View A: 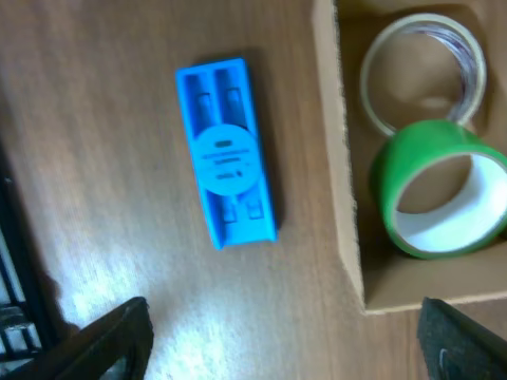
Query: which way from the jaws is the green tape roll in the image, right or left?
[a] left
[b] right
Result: [b] right
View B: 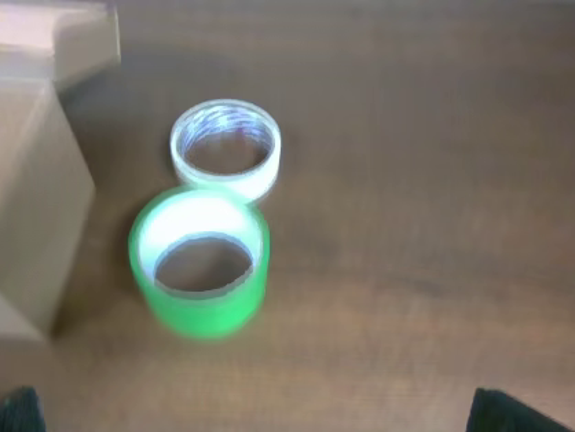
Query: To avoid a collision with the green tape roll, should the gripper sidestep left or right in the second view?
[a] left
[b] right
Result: [b] right
